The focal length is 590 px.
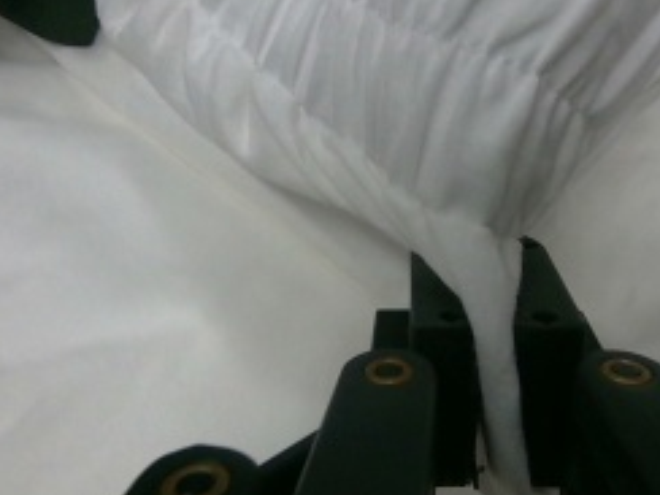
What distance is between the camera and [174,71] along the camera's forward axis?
13.8cm

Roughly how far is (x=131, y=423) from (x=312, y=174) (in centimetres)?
8.4

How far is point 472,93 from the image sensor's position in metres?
0.079

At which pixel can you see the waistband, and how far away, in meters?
(409,52), 0.083 meters

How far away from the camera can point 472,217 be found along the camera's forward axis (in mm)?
84

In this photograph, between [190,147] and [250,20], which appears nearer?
[250,20]

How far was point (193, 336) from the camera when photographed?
0.162 meters

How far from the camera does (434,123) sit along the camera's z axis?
0.082 meters

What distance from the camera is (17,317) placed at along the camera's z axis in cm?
17.1

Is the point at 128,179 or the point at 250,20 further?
the point at 128,179

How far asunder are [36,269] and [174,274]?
0.130 ft

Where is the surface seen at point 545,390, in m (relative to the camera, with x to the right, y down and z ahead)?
(0.029, 0.019, 0.076)

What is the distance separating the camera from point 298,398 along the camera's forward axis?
5.75 inches

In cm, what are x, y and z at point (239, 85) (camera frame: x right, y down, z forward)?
(-1.7, -3.2, 11.8)

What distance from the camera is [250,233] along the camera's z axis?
171mm

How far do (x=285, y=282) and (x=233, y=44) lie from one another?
0.222 feet

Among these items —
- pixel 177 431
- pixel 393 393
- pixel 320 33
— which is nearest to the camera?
pixel 393 393
